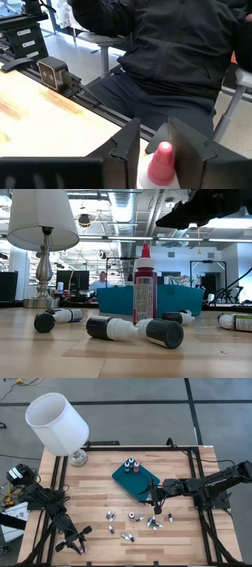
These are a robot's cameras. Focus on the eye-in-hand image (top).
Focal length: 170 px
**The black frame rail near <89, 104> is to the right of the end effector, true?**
No.

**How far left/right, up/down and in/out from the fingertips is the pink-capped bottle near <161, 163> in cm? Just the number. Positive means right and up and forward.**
[0.1, -0.5, -2.8]

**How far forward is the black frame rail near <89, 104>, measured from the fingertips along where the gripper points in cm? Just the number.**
16.2

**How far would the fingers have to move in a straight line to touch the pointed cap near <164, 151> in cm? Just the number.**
2.7

